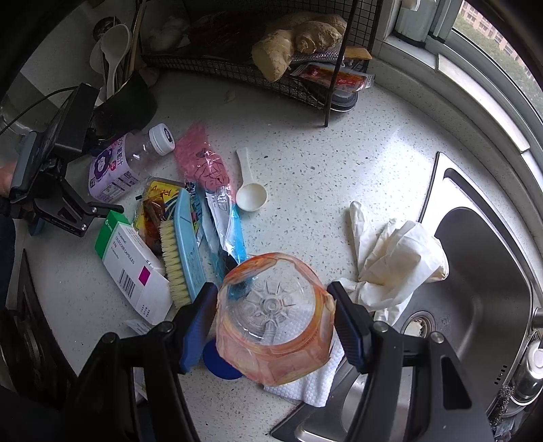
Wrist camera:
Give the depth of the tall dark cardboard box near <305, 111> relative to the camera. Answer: I don't see a tall dark cardboard box.
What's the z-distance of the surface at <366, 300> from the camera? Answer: 5.1 inches
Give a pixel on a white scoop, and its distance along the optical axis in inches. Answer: <251, 194>, 7.8 inches
